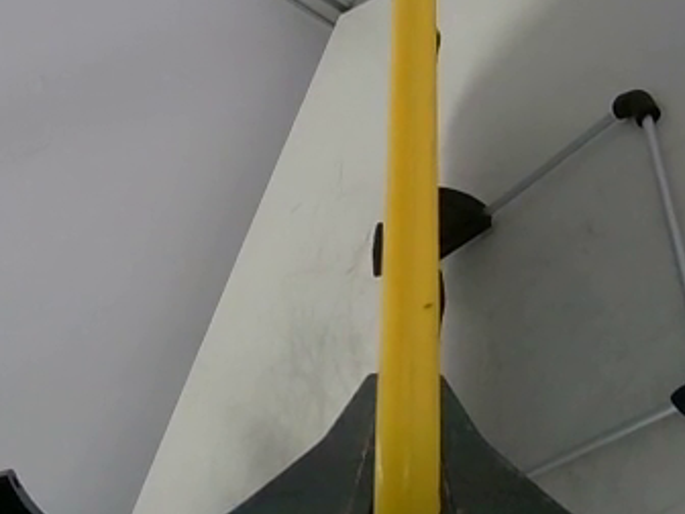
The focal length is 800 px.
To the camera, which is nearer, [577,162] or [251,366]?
[577,162]

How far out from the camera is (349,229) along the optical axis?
1.893 feet

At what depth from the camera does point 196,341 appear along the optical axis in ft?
2.67

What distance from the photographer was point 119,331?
784mm

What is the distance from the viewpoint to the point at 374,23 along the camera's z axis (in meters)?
0.72

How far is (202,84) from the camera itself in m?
0.80

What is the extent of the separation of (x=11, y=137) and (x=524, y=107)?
1.607 ft

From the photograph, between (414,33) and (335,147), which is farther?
(335,147)

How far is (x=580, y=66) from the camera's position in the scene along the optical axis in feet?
1.35

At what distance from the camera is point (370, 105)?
2.110 ft

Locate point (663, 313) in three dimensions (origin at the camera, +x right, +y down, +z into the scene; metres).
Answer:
(0.122, 0.021, 0.291)

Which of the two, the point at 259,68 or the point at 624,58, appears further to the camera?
the point at 259,68

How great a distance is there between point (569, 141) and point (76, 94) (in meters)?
0.51

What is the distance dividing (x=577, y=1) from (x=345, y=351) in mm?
251

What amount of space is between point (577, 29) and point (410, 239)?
0.37 meters

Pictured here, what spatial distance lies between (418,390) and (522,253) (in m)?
0.31

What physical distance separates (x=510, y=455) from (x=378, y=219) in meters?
0.24

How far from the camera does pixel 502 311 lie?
380 millimetres

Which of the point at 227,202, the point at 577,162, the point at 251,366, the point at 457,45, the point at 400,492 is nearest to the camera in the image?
the point at 400,492

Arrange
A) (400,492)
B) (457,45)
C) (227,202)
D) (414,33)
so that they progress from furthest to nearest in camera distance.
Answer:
(227,202) → (457,45) → (414,33) → (400,492)

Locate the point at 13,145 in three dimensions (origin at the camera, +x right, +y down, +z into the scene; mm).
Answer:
(-290, -97, 735)

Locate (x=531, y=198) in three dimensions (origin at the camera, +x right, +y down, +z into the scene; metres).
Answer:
(0.096, -0.029, 0.398)

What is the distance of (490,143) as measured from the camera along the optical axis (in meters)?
0.46
